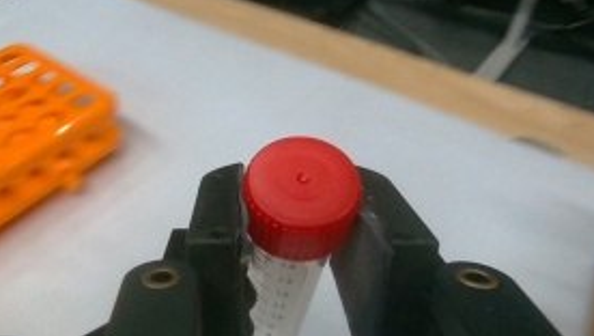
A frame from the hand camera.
Between the spot at <190, 197> and the spot at <377, 80>, how much farther out is the latter? A rough figure will do. Use a full sentence.
=> The distance from the camera to the spot at <377, 80> minus the distance to the spot at <190, 197> comes out to 14 cm.
I'd like the distance from the camera to the spot at <196, 171>. A rough figure will do. Use a full sentence.
=> Looking through the camera, the spot at <196, 171> is about 32 cm away.
Estimate the camera's range to the spot at <168, 91>. A rough figure will do. Use a full sentence.
=> The estimated depth of the spot at <168, 91> from the camera is 39 cm.
Camera-to-spot at <498, 138> range? A rough figure will do. Use a full sentence.
=> From the viewpoint of this photo, the spot at <498, 138> is 36 cm away.
Camera-to-spot at <272, 3> range? A rough figure will do. Use a full sentence.
=> From the lens, the spot at <272, 3> is about 159 cm away.
